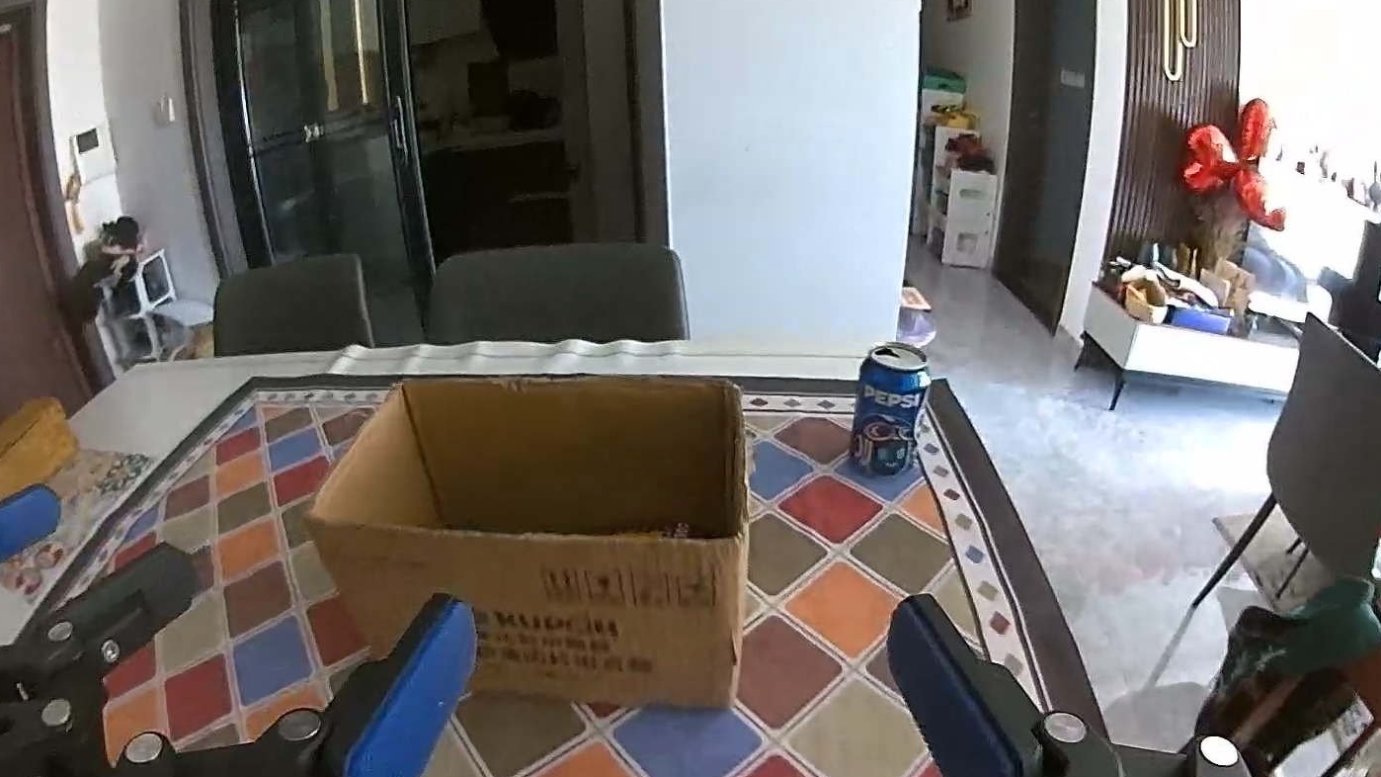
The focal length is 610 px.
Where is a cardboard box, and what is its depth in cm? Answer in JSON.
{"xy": [532, 499], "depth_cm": 43.8}
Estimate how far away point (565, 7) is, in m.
1.36
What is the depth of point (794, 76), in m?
1.21
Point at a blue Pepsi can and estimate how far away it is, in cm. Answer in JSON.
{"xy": [895, 375], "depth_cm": 47.5}
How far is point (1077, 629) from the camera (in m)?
1.18
